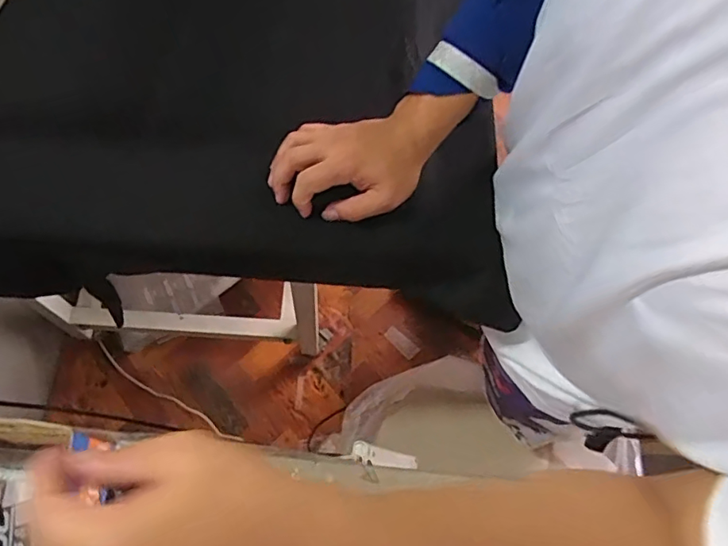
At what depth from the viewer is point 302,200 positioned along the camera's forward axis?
18.56 inches

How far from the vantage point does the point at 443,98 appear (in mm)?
466

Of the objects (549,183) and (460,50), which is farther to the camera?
(460,50)

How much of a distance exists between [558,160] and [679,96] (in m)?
0.105

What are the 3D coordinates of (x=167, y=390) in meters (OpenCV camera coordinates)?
(-0.504, 0.302, 1.269)

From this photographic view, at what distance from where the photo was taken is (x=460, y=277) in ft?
1.697

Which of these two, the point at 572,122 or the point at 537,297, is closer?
the point at 572,122

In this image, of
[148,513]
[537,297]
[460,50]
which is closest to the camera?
[148,513]

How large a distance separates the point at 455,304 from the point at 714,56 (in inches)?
13.23

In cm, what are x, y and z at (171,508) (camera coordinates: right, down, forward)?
(-7.5, 9.0, 19.0)

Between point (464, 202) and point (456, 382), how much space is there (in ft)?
1.577

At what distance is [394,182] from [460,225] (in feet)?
0.258

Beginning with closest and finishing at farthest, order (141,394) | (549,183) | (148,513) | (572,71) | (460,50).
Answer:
1. (148,513)
2. (572,71)
3. (549,183)
4. (460,50)
5. (141,394)

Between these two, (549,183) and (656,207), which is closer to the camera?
(656,207)

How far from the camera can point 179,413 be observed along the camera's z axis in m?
1.301

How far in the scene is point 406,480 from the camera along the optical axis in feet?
1.765

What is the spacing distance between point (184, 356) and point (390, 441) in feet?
2.353

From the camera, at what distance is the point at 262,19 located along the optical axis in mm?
643

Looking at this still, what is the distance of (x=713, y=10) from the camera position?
0.212 meters

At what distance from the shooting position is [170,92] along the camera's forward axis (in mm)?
628

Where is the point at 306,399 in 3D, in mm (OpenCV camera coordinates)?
(-154, 327, 1331)

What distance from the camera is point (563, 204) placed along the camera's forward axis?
0.344 meters

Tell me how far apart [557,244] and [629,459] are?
589 millimetres
